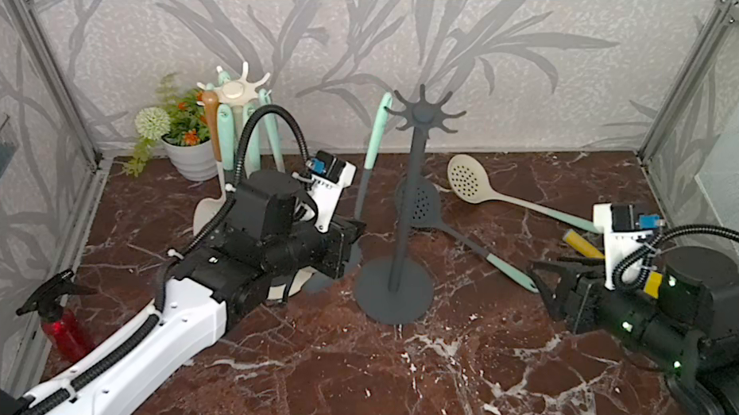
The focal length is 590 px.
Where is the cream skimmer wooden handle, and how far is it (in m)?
(211, 98), 0.726 m
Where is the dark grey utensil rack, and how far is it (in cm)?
(390, 291), 101.4 cm
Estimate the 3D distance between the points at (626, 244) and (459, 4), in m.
0.569
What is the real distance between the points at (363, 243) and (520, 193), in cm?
33.9
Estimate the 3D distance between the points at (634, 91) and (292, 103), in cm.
68.0
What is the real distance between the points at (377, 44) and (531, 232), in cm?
45.6
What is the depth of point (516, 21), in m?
1.043
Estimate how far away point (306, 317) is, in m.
0.989
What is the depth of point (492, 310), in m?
1.000
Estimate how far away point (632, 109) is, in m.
1.193
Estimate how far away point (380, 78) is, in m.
1.135
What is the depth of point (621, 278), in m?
0.601
